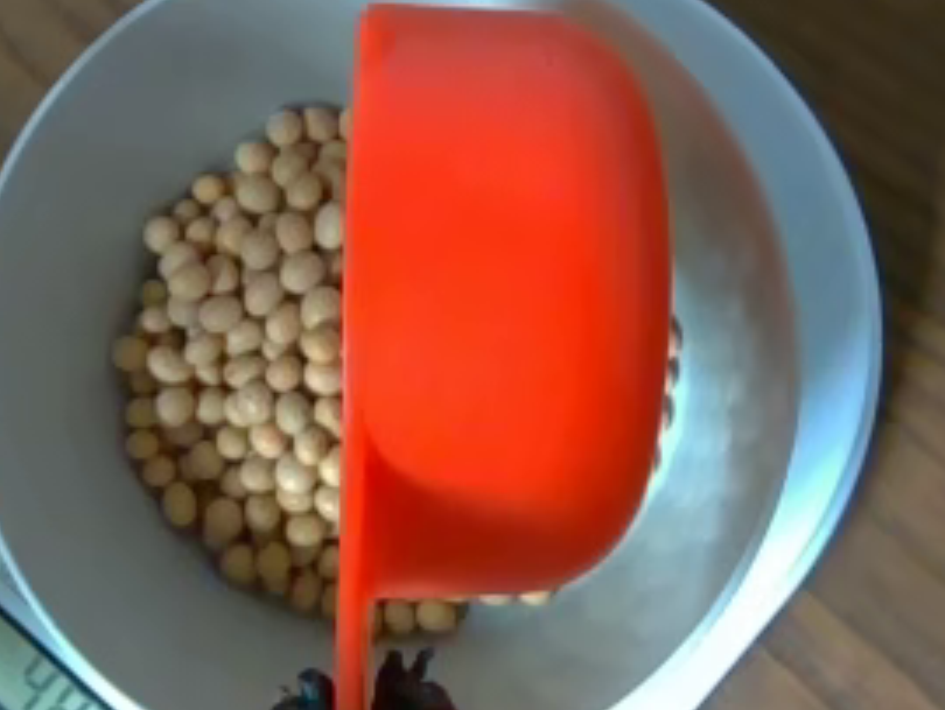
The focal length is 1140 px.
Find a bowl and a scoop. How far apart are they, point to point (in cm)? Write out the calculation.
Bowl: at (236, 47), depth ≈ 17.5 cm
Scoop: at (505, 288), depth ≈ 9.0 cm
Offset in the image plane ≈ 5.2 cm
Depth offset = 17.5 − 9.0 = 8.5 cm
Straight-line distance = √(offset in the image plane² + depth offset²) = √(5.2² + 8.5²) = 10.0 cm
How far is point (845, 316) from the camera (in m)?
0.181
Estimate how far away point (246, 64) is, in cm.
17.9
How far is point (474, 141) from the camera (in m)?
0.092
